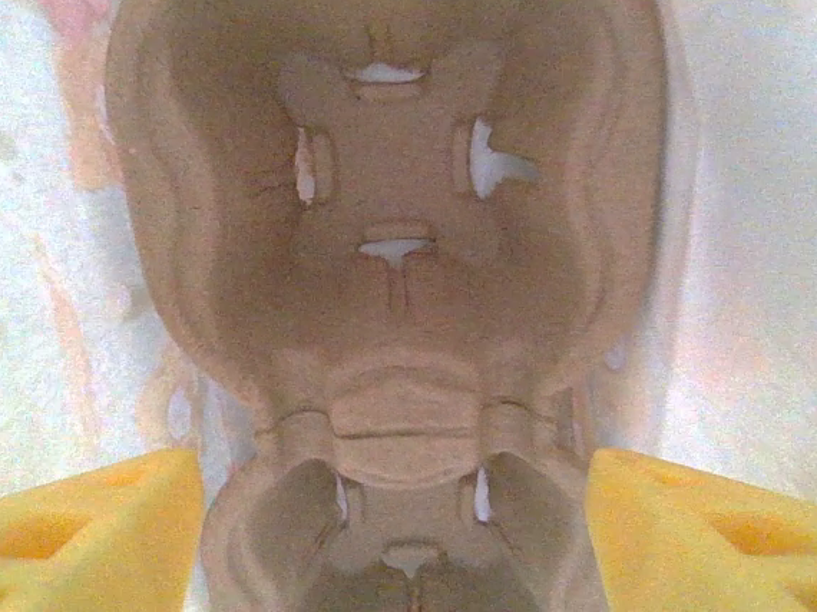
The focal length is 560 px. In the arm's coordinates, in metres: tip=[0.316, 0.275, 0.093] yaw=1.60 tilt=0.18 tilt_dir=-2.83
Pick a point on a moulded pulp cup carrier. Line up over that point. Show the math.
Moulded pulp cup carrier: pixel (387, 211)
Where the gripper would land: (402, 374)
Error right in the image ≈ -0.005 m
Error up in the image ≈ 0.030 m
Image right, in the arm's axes = (cos(yaw), sin(yaw)) = (cos(1.60), sin(1.60)) = (-0.029, 1.000)
Image up, in the arm's axes = (-sin(yaw), cos(yaw)) = (-1.000, -0.029)
Move = error right * image right + error up * image up = -0.005 * (-0.029, 1.000) + 0.030 * (-1.000, -0.029) = (-0.030, -0.006) m
Target = tip + move = (0.316, 0.275) + (-0.030, -0.006) = (0.286, 0.269) m
Length of the move = sqrt((-0.030)^2 + (-0.006)^2) = 0.031 m
Lined up before the move (within 0.02 m)? 0.031 >= 0.02, so no
